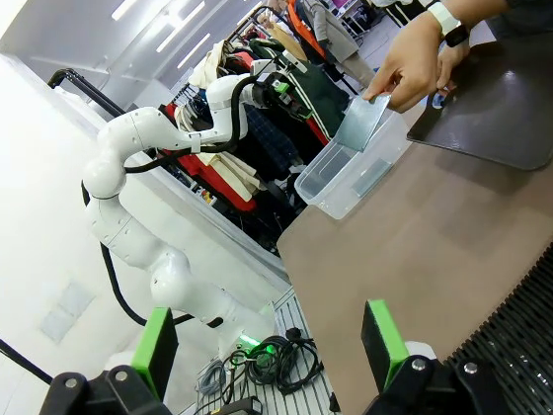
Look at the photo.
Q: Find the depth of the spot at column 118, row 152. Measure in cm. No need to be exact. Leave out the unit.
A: 82
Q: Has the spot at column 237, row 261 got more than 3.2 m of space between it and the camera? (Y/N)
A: N.
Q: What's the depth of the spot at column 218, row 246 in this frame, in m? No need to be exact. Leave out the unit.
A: 2.05
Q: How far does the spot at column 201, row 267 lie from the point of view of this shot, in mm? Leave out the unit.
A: 2073
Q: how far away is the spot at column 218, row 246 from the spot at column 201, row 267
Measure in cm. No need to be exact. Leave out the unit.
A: 17
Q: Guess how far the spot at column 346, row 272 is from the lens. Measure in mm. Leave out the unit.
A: 727
